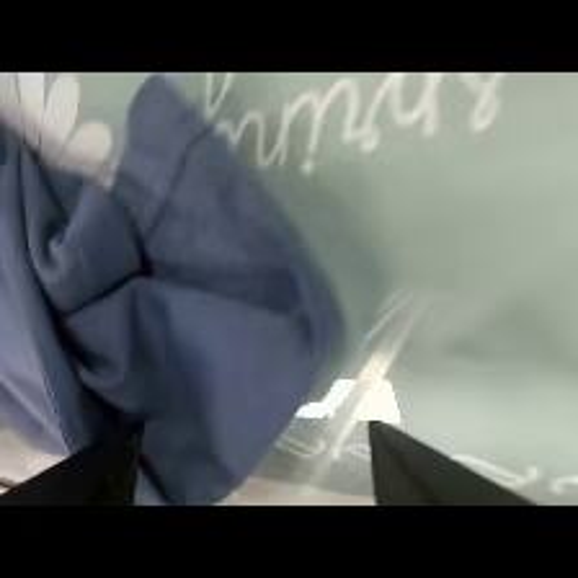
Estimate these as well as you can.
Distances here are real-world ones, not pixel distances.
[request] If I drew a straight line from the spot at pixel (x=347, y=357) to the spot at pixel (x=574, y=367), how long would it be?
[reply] Best guess: 2.6 in.
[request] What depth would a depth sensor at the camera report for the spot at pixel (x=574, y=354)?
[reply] Approximately 5.8 in.
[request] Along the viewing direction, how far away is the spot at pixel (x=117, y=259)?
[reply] That's 8.4 in.
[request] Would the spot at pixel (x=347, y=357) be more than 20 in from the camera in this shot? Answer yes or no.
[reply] No.
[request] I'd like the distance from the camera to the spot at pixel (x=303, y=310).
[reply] Maybe 7.3 in.
